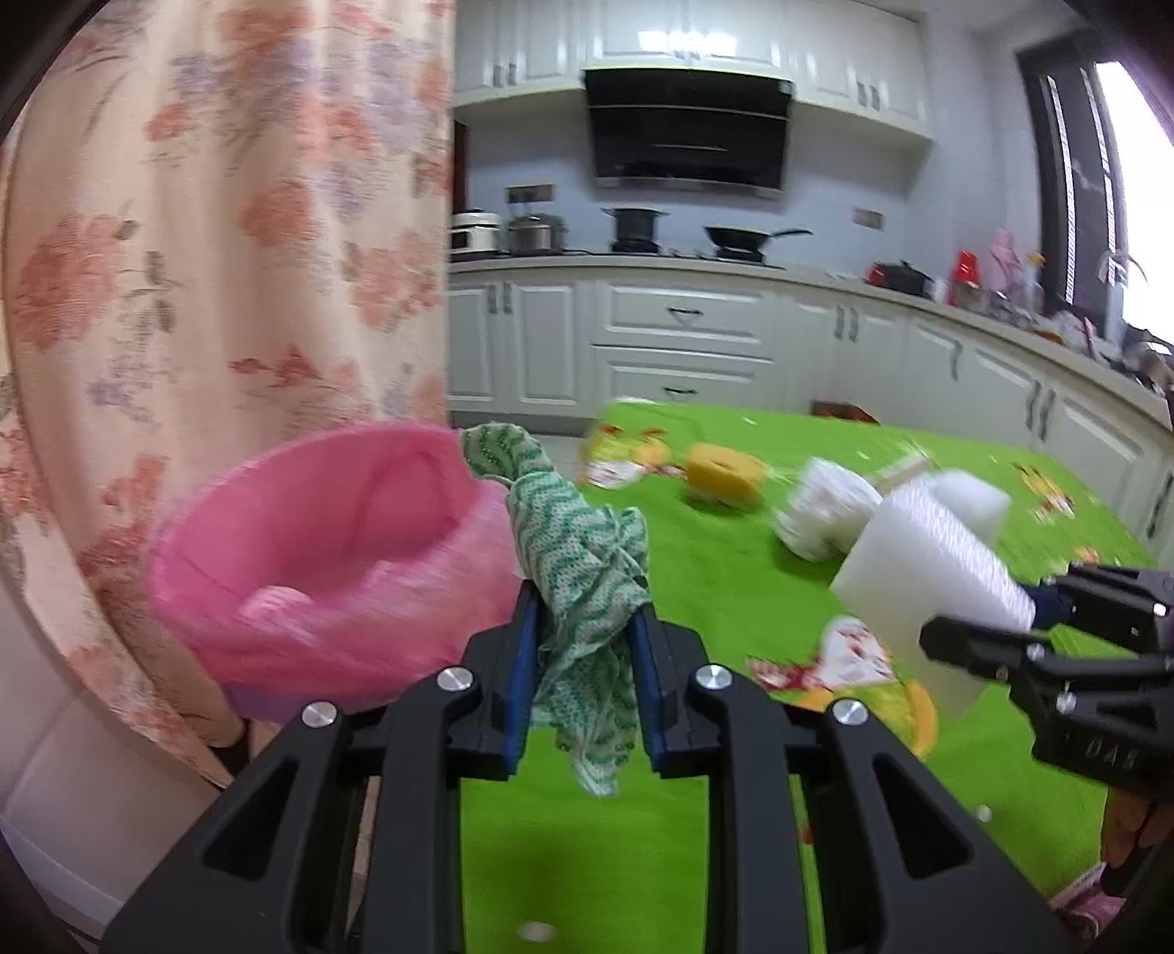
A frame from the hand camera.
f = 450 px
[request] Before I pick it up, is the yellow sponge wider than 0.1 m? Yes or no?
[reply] no
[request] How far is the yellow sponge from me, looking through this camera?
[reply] 0.351 m
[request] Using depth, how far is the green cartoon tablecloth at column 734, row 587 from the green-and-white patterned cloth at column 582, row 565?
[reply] 0.204 m
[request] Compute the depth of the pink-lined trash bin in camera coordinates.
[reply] 0.355 m
